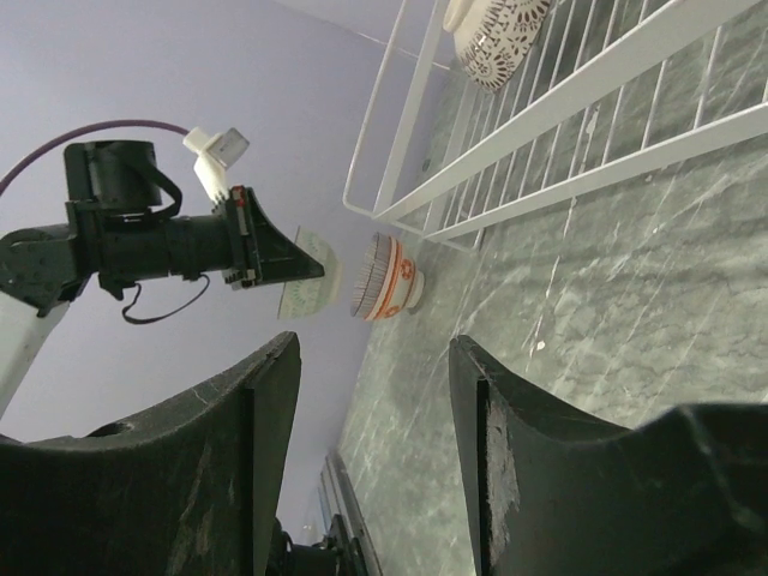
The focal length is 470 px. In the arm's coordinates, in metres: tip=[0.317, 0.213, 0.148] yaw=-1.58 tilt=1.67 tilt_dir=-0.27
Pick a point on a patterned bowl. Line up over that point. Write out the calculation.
Patterned bowl: at (390, 282)
Going straight down, the gripper lands at: (725, 442)
Offset right in the picture ≈ -0.200 m
Offset up in the picture ≈ 0.348 m
Picture right, in the arm's axes = (cos(yaw), sin(yaw)) = (cos(-1.58), sin(-1.58)) = (-0.009, -1.000)
Picture up, in the arm's axes = (-sin(yaw), cos(yaw)) = (1.000, -0.009)
Move = offset right × picture right + offset up × picture up = -0.200 × (-0.009, -1.000) + 0.348 × (1.000, -0.009) = (0.350, 0.197) m
Target = tip + move = (0.317, 0.213) + (0.350, 0.197) = (0.667, 0.410) m
Length of the move = √(0.350² + 0.197²) = 0.402 m
Lined up already (within 0.02 m)? 0.402 ≥ 0.02, so no
